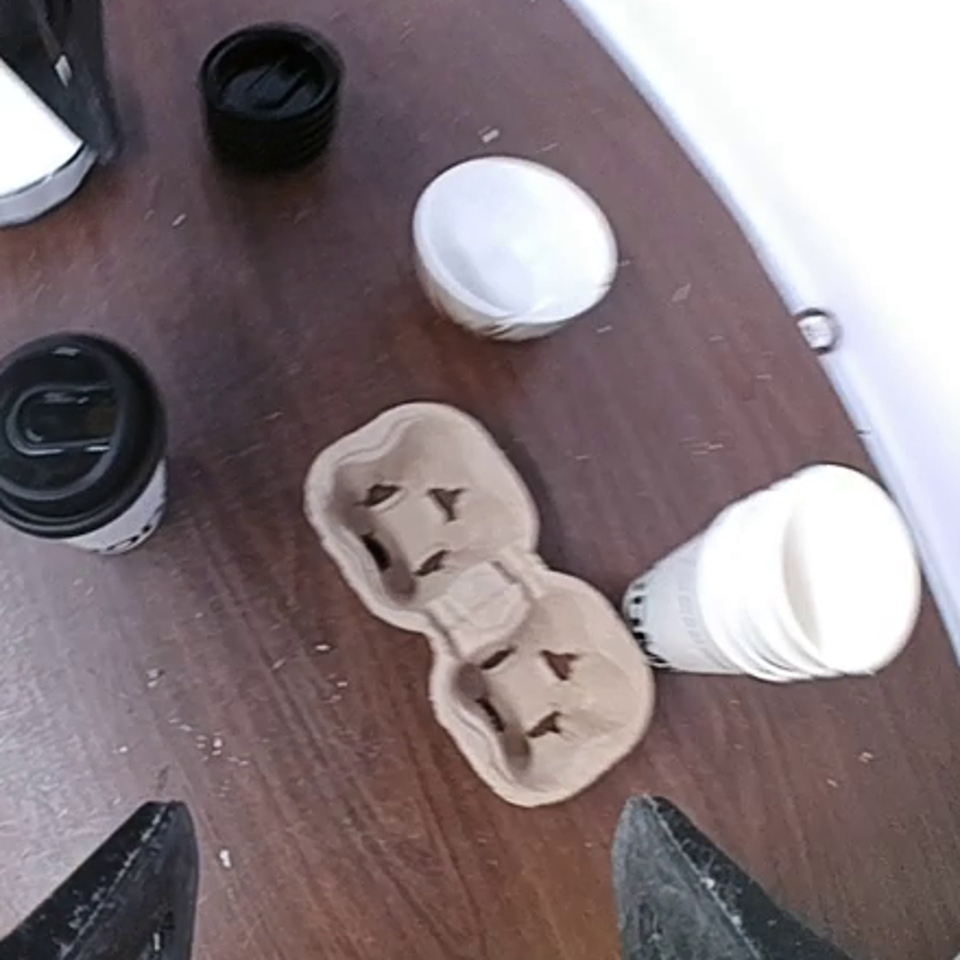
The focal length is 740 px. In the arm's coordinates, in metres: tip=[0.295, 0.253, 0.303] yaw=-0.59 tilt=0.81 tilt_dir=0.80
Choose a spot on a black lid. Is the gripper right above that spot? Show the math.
Black lid: pixel (64, 428)
Going straight down, the gripper lands at: (300, 762)
Offset right in the picture ≈ -0.104 m
Offset up in the picture ≈ 0.128 m
Picture right, in the arm's axes = (cos(yaw), sin(yaw)) = (cos(-0.59), sin(-0.59)) = (0.831, -0.556)
Picture up, in the arm's axes = (-sin(yaw), cos(yaw)) = (0.556, 0.831)
Move = offset right × picture right + offset up × picture up = -0.104 × (0.831, -0.556) + 0.128 × (0.556, 0.831) = (-0.015, 0.164) m
Goal = tip + move = (0.295, 0.253) + (-0.015, 0.164) = (0.280, 0.417) m
Distance to move = √((-0.015)² + 0.164²) = 0.165 m
Lined up (within 0.02 m)? 0.165 ≥ 0.02, so no
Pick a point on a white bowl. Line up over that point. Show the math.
White bowl: pixel (516, 243)
Going straight down, the gripper lands at: (300, 762)
Offset right in the picture ≈ 0.126 m
Offset up in the picture ≈ 0.307 m
Picture right, in the arm's axes = (cos(yaw), sin(yaw)) = (cos(-0.59), sin(-0.59)) = (0.831, -0.556)
Picture up, in the arm's axes = (-sin(yaw), cos(yaw)) = (0.556, 0.831)
Move = offset right × picture right + offset up × picture up = 0.126 × (0.831, -0.556) + 0.307 × (0.556, 0.831) = (0.275, 0.185) m
Goal = tip + move = (0.295, 0.253) + (0.275, 0.185) = (0.570, 0.438) m
Distance to move = √(0.275² + 0.185²) = 0.331 m
Lined up to begin with (within 0.02 m)? 0.331 ≥ 0.02, so no
